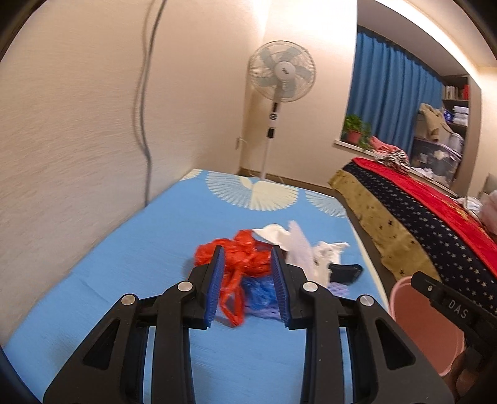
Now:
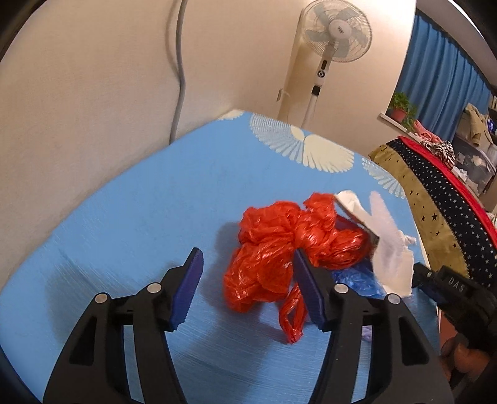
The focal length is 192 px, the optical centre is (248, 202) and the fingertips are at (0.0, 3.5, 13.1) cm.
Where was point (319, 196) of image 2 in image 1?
[242, 232]
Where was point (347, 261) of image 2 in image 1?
[266, 270]
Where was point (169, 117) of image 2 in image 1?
[142, 185]
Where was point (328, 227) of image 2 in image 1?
[248, 250]
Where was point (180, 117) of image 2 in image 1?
[151, 183]
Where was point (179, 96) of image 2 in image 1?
[147, 168]
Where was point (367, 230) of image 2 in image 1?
[279, 248]
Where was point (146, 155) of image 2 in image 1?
[129, 215]
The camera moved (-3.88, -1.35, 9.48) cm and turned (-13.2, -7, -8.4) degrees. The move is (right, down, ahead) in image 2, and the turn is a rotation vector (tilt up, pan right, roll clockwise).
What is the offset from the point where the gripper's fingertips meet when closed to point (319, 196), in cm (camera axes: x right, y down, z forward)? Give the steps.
In image 1: (242, 232)
Lens distortion: small
Without the rotation = (242, 232) rotated by (13.2, 7, 8.4) degrees = (264, 188)
Disparity in x = 264 - 319 = -55 px
Pixels from centre = 264 - 248 = 16 px
Depth = (focal length · move right - pixels from centre · move ahead) / disparity = (192 · (-3.88) - 16 · 9.48) / (-55) = (-744.96 - 151.68) / (-55) = -896.64 / (-55) = 16.3 cm
Right of the camera ≈ 6.3 cm
Down from the camera ≈ -0.6 cm
From the fingertips = (right, down, depth) - fingertips = (6.3, -0.6, 16.3) - (0.0, 3.5, 13.1) = (6.3, -4.1, 3.2) cm
Between the fingers? no
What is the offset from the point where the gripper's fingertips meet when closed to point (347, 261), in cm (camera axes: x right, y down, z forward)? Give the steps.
In image 1: (266, 270)
Lens distortion: too large to triangulate
Estimated depth ≈ 13.6 cm
Right of the camera ≈ 8.0 cm
Down from the camera ≈ 4.7 cm
From the fingertips = (right, down, depth) - fingertips = (8.0, 4.7, 13.6) - (0.0, 3.5, 13.1) = (8.0, 1.2, 0.5) cm
Between the fingers? no
